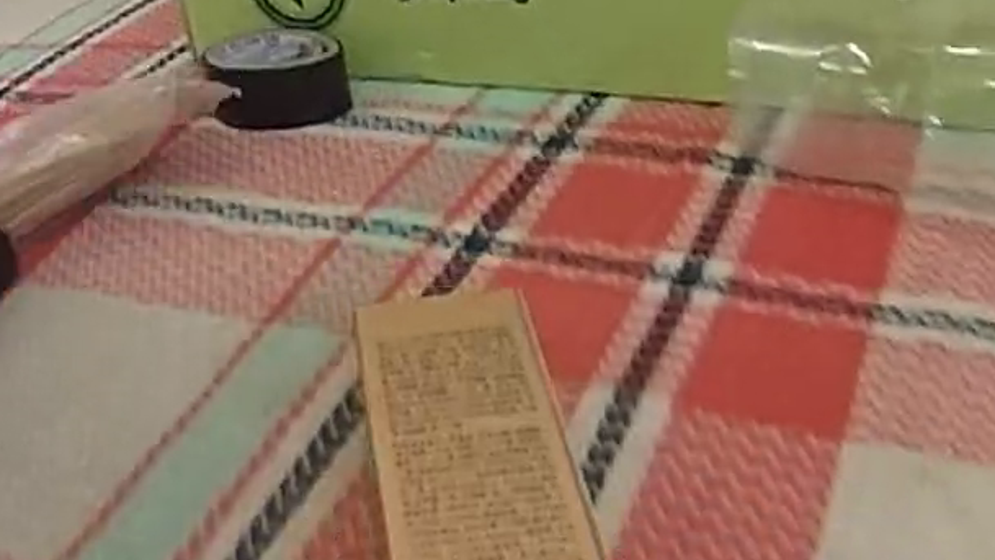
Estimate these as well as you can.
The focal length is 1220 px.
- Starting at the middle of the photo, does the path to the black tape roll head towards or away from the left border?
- towards
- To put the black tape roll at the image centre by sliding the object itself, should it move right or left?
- right
